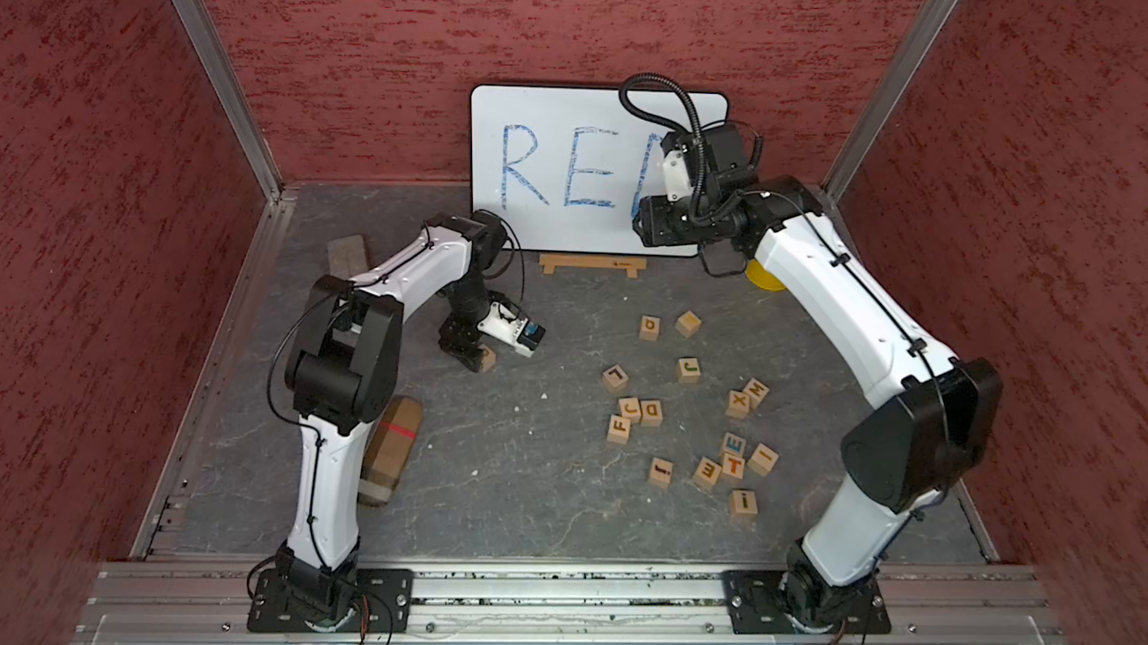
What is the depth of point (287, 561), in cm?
64.8
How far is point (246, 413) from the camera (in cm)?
91.8
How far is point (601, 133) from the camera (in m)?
0.961
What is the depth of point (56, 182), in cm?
69.7
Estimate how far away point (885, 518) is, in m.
0.530
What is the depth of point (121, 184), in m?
0.808
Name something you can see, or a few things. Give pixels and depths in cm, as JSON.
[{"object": "wooden block right of T", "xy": [762, 460], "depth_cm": 85.2}, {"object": "wooden block letter D", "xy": [651, 413], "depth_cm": 89.6}, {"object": "wooden board stand", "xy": [632, 265], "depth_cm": 105.4}, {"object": "wooden block letter L", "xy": [614, 379], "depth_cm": 92.8}, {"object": "aluminium front rail", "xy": [124, 603], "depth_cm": 77.4}, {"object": "wooden block letter F", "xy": [619, 429], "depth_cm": 88.0}]
